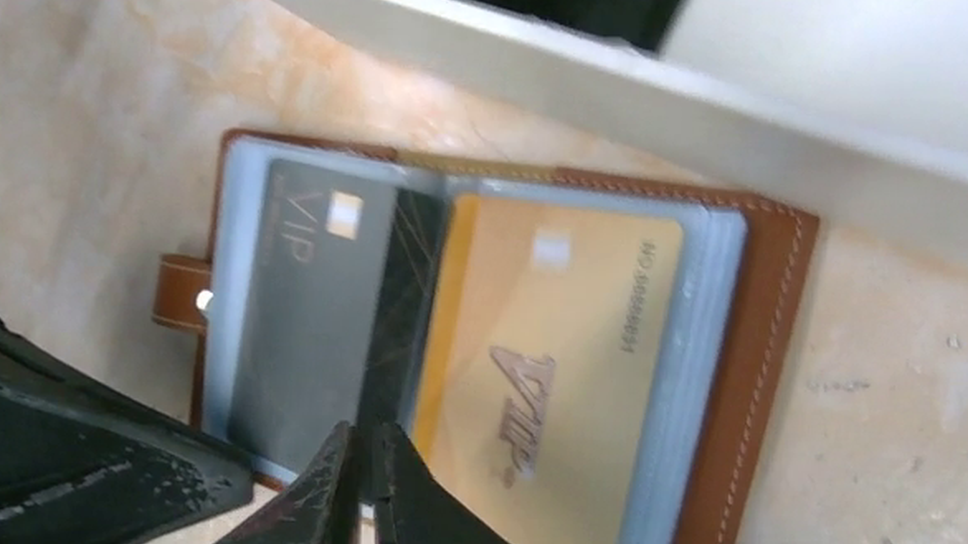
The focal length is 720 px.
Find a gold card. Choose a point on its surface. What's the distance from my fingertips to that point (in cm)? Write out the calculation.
Where the fingertips would meet: at (369, 436), depth ≈ 14.9 cm
Gold card: at (555, 283), depth ≈ 16.6 cm
Ahead = object depth − fingertip depth = 16.6 − 14.9 = 1.7 cm
Right of the fingertips ≈ 4.3 cm
Down from the fingertips ≈ -3.3 cm
Distance = √(ahead² + right² + down²) = √(1.7² + 4.3² + (-3.3)²) = 5.7 cm
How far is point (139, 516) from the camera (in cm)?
19.4
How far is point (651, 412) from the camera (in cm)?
15.6
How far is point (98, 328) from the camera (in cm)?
25.2
